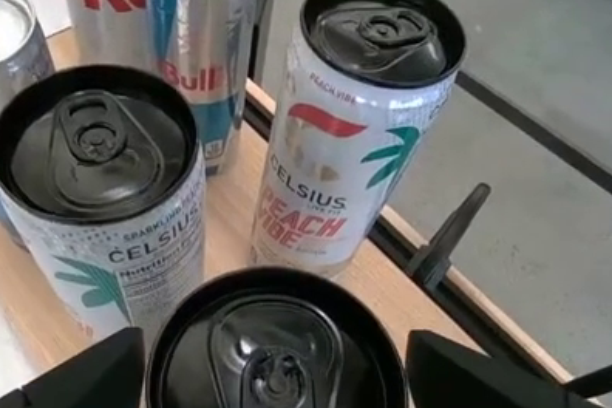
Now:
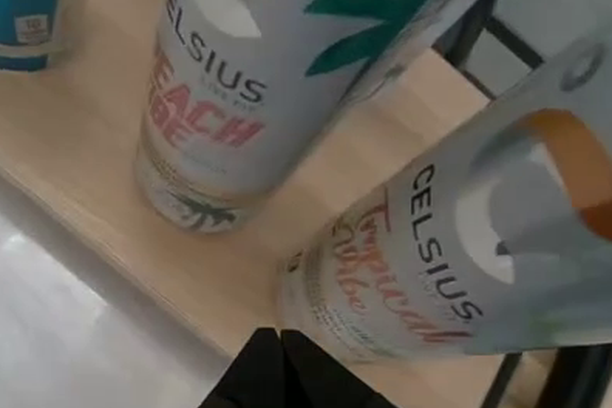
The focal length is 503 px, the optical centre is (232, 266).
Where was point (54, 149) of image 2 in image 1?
[48, 312]
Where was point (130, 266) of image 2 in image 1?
hidden
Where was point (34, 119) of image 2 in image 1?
[41, 290]
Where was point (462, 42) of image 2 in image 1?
[432, 258]
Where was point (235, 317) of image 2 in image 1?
out of view
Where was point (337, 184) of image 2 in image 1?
hidden
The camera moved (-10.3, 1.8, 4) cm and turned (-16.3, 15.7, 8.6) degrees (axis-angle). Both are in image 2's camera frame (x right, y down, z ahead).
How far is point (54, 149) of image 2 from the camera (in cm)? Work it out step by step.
Match in image 1: (48, 312)
Lens distortion: small
Without the rotation = (48, 312) rotated by (16.3, -15.7, -8.6) degrees = (-133, 207)
Disparity in x = -133 - 54 = -187 px
Pixels from centre = -133 - 232 = -365 px
Depth = (focal length * move right - pixels from centre * move ahead) / disparity = (503 * (-10.3) - (-365) * 4) / (-187) = (-5180.9 - (-1460)) / (-187) = -3720.9 / (-187) = 19.9 cm
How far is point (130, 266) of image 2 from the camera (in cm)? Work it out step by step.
Match in image 1: hidden, so can't triangulate
Estimated depth ~ 19.8 cm
